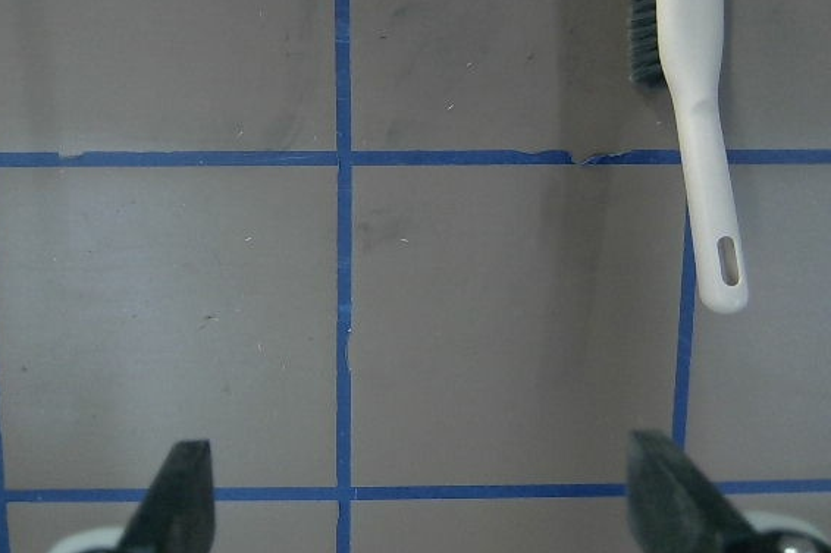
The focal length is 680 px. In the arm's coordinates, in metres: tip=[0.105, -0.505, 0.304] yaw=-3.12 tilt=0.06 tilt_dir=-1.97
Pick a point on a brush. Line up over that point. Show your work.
Brush: pixel (676, 31)
Going straight down, the gripper lands at: (375, 268)
Gap right in the image ≈ 0.173 m
Gap up in the image ≈ 0.142 m
Image right, in the arm's axes = (cos(yaw), sin(yaw)) = (cos(-3.12), sin(-3.12)) = (-1.000, -0.022)
Image up, in the arm's axes = (-sin(yaw), cos(yaw)) = (0.022, -1.000)
Move = gap right × image right + gap up × image up = 0.173 × (-1.000, -0.022) + 0.142 × (0.022, -1.000) = (-0.170, -0.146) m
Target = tip + move = (0.105, -0.505) + (-0.170, -0.146) = (-0.065, -0.651) m
Length of the move = √((-0.170)² + (-0.146)²) = 0.224 m
Lined up to begin with (within 0.02 m)? 0.224 ≥ 0.02, so no
